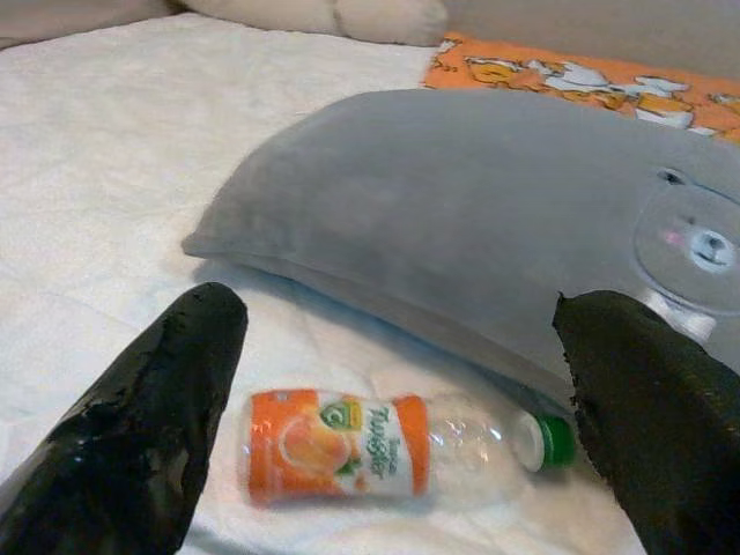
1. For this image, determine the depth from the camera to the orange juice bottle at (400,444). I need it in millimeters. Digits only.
249
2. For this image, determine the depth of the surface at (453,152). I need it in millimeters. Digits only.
300
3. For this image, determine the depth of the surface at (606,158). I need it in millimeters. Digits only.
277
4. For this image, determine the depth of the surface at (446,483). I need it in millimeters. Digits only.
269
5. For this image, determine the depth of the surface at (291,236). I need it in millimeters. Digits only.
333
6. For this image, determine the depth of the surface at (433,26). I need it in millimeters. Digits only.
1136
